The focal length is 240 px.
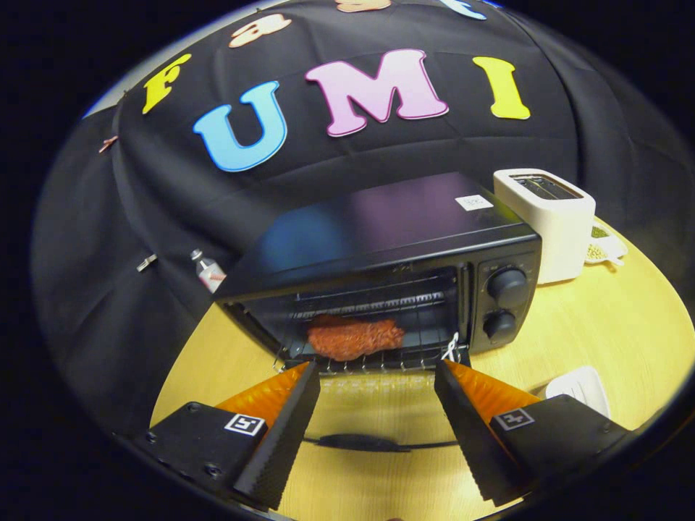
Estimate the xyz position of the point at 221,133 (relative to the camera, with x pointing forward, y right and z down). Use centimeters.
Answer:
(59.8, -43.3, -48.5)

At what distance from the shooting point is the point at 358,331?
250mm

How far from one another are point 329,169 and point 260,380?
64.4 cm

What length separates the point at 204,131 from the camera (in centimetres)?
58.6

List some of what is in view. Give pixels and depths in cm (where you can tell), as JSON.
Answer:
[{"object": "bench", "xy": [612, 326]}, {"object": "toaster oven", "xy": [381, 270], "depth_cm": 17.7}, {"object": "wire rack", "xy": [366, 362]}, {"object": "food", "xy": [353, 337], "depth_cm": 24.6}]

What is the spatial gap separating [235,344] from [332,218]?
37.8 centimetres

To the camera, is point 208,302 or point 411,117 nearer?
point 411,117

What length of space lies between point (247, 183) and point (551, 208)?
80.7 centimetres

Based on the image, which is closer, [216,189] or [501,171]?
[501,171]

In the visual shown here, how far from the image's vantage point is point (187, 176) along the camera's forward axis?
2.224 feet

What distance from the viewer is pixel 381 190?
1.078ft

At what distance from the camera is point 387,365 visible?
0.255 metres

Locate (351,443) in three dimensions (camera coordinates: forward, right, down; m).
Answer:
(0.197, -0.004, 0.244)

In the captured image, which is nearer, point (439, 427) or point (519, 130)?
point (439, 427)

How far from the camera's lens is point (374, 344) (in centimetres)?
23.7

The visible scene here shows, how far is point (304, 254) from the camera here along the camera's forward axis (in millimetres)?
233

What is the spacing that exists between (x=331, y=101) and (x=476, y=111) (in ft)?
1.402

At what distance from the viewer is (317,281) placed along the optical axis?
0.194m
